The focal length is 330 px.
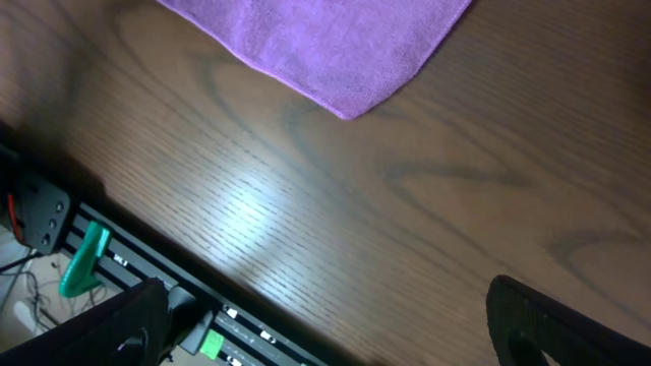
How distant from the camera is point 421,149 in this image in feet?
0.86

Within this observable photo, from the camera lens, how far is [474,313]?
10.38 inches

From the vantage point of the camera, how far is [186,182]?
30.9cm

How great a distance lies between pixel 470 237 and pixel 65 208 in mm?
359

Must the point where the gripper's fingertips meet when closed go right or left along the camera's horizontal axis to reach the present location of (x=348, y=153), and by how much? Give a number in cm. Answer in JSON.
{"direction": "right", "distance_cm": 2.2}

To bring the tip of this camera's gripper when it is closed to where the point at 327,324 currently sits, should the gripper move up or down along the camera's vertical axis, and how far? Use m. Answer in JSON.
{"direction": "down", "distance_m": 0.092}

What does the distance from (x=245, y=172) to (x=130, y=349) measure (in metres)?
0.22

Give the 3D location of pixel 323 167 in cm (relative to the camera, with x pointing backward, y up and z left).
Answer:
(-28.1, 1.2, -0.1)

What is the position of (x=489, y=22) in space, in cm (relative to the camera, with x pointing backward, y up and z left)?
(-24.7, 12.0, -12.6)

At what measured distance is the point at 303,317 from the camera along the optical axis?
0.968ft

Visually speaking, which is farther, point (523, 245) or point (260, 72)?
point (260, 72)

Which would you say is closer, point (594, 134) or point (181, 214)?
point (594, 134)

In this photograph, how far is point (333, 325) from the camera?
0.29m

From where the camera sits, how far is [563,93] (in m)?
0.24

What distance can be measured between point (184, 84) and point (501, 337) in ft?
1.01

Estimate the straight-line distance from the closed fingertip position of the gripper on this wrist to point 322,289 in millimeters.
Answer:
203

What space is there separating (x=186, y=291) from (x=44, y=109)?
245 mm

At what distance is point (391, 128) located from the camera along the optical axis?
26.7 centimetres

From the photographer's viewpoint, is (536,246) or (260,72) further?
(260,72)

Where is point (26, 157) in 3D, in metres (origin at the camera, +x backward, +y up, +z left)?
(-0.338, 0.025, 0.306)

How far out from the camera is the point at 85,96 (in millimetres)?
327

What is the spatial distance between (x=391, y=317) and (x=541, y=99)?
208 mm

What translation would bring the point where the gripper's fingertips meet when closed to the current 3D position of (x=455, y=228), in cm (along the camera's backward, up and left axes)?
(-16.7, -0.2, -10.6)

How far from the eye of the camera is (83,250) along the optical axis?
0.986ft

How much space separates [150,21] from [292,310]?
0.30 m
